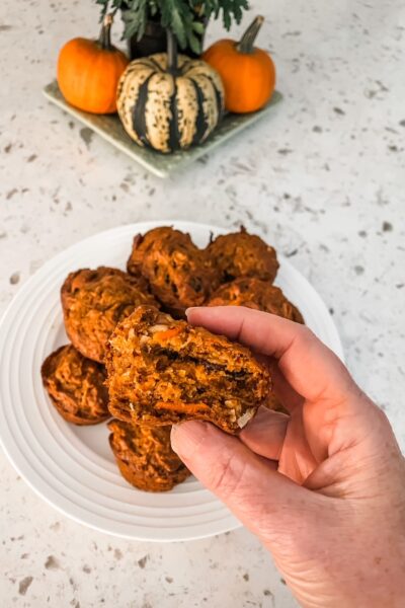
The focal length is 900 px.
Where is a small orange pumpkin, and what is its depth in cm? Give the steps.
Position in the image: (91, 71)
Endpoints: (86, 110), (105, 15)
Size in pixels = √((105 − 86)² + (110 − 15)²) = 97 px
Real size ≈ 10.4 cm
Depth = focal length × real size / size in pixels = 900 × 10.4 / 97 = 96.5 cm
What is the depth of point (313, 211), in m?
0.957
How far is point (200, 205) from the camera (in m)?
0.947
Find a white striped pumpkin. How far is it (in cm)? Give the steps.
Position in the image: (169, 101)
Endpoints: (116, 101), (223, 102)
Size in pixels = √((223 − 116)² + (102 − 101)²) = 107 px
Real size ≈ 11.0 cm
Depth = focal length × real size / size in pixels = 900 × 11.0 / 107 = 92.5 cm
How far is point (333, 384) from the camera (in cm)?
65.1
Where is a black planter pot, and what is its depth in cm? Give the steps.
Position in the image: (154, 41)
Endpoints: (128, 40), (203, 42)
Size in pixels = √((203 − 128)² + (42 − 40)²) = 75 px
Real size ≈ 8.2 cm
Depth = focal length × real size / size in pixels = 900 × 8.2 / 75 = 98.4 cm
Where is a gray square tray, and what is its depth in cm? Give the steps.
Position in the image: (152, 157)
Endpoints: (45, 94), (269, 112)
Size in pixels = √((269 − 45)² + (112 − 94)²) = 225 px
Real size ≈ 24.2 cm
Depth = focal length × real size / size in pixels = 900 × 24.2 / 225 = 96.8 cm
